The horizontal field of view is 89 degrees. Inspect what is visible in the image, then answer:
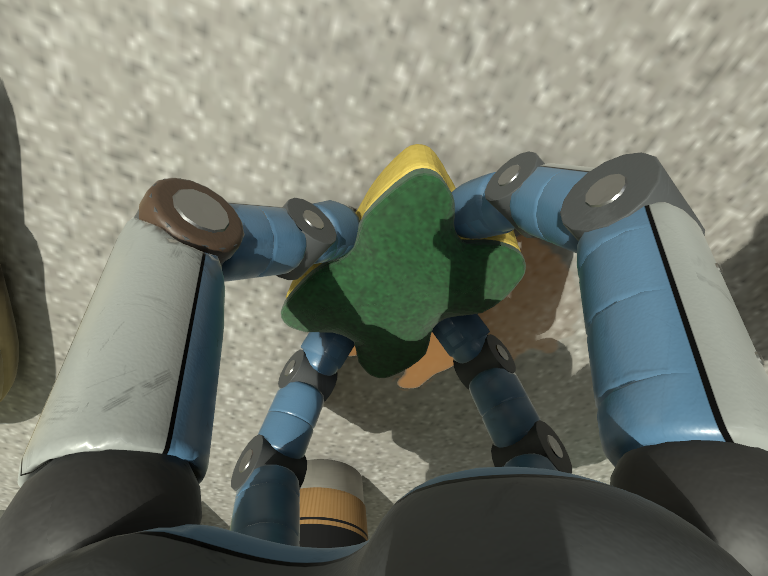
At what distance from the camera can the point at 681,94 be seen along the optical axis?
0.460 ft

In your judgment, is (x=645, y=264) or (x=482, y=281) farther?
(x=482, y=281)

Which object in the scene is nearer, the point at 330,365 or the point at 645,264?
the point at 645,264

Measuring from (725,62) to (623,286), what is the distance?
127mm

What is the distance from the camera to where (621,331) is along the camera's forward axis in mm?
63

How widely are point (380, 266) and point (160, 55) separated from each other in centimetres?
10.3

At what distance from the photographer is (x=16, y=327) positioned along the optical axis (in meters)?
0.205

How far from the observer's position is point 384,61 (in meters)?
0.133

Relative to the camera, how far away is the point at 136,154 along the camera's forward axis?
151 mm

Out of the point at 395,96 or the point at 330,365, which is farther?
the point at 330,365

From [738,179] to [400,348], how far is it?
15.6 centimetres

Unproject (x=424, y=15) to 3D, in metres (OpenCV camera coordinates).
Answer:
(0.013, -0.088, 0.125)

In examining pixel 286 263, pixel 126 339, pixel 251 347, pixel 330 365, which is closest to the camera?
pixel 126 339

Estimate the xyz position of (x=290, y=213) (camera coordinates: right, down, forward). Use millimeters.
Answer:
(-28, -23, 119)

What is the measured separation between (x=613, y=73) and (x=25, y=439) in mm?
395

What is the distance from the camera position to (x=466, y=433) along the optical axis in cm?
26.9

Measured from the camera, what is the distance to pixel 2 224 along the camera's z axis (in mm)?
169

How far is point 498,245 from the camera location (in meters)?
0.145

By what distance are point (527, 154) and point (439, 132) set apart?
0.039m

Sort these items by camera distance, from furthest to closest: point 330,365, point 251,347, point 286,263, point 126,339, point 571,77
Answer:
point 251,347 > point 330,365 > point 571,77 > point 286,263 > point 126,339

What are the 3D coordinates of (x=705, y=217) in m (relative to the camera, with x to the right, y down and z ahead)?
(0.140, -0.031, 0.170)

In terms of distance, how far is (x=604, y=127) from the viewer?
14.7 cm
